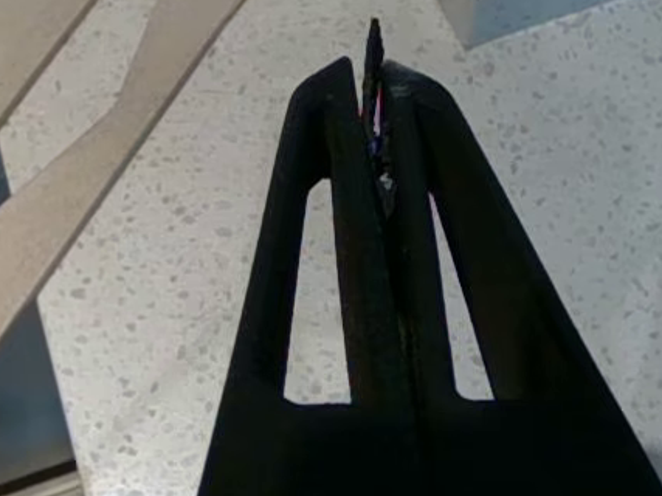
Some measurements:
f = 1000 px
In this image, is the speckled counter at 647,220 over 8 inches away from the camera?
yes
From this vantage point, how far off is the spot at 166,478? No need to be exact. Tell me briefly.
That's 12 inches.
Depth estimate for the spot at 165,135, please. No need to be exact. Tell me briefly.
Roughly 14 inches from the viewpoint.
From this vantage point, how far off is the spot at 13,251? No need to be exact. Tell me briefly.
I'd say 13 inches.
